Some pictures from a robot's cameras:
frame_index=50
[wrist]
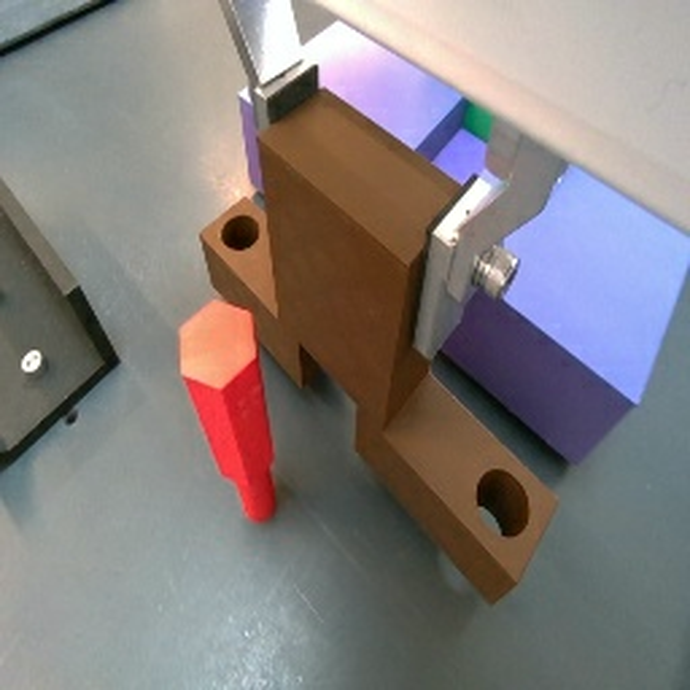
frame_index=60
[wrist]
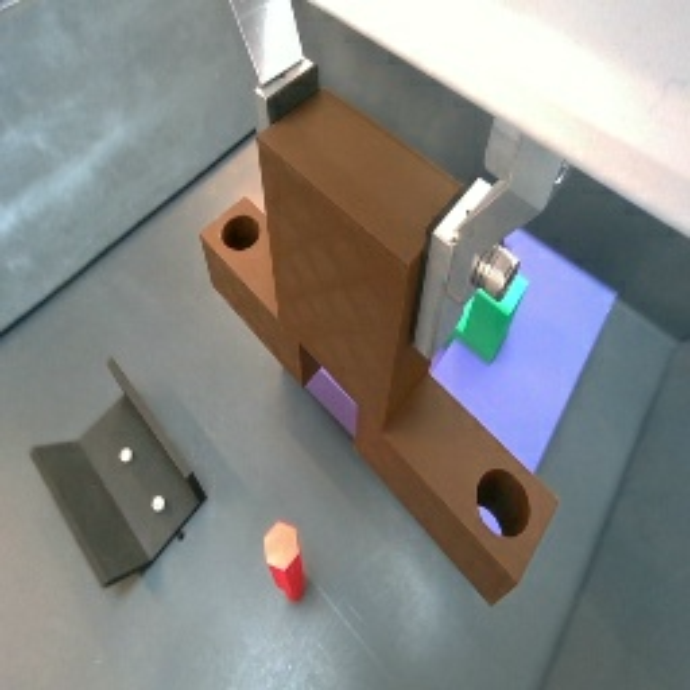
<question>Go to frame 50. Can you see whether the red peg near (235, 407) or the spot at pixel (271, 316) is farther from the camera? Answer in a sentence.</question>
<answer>Measured from the camera, the farther of the red peg near (235, 407) and the spot at pixel (271, 316) is the spot at pixel (271, 316).</answer>
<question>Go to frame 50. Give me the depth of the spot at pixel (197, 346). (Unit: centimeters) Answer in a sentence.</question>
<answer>The distance between the camera and the spot at pixel (197, 346) comes out to 11.4 cm.</answer>
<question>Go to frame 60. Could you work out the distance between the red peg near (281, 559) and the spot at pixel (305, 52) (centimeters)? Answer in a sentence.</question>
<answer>Measured in 3D, the distance from the red peg near (281, 559) to the spot at pixel (305, 52) is 55.9 cm.</answer>
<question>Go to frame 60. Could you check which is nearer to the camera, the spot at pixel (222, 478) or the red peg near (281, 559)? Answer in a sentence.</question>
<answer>Of the spot at pixel (222, 478) and the red peg near (281, 559), the shallower in depth is the red peg near (281, 559).</answer>
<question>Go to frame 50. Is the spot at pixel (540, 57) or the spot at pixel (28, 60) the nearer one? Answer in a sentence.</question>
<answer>Of the spot at pixel (28, 60) and the spot at pixel (540, 57), the one nearer the lens is the spot at pixel (540, 57).</answer>
